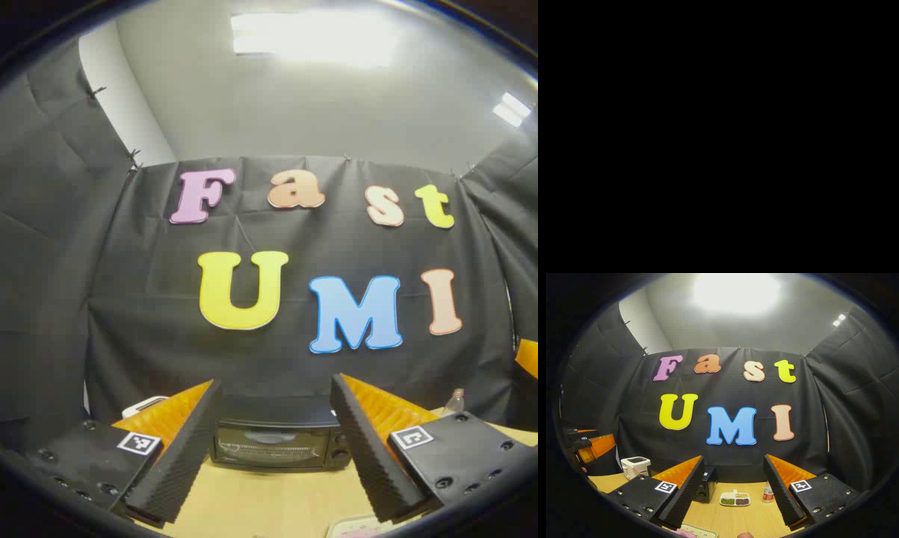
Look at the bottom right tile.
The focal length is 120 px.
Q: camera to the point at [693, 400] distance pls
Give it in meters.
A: roughly 0.802 m
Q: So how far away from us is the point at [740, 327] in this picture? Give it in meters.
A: roughly 1.870 m
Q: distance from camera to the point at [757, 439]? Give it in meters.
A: roughly 0.699 m
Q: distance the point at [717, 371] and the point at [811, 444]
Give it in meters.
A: roughly 0.975 m
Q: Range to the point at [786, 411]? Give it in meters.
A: roughly 0.755 m
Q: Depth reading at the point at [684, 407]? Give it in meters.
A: roughly 0.787 m
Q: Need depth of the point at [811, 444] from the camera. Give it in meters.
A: roughly 0.640 m
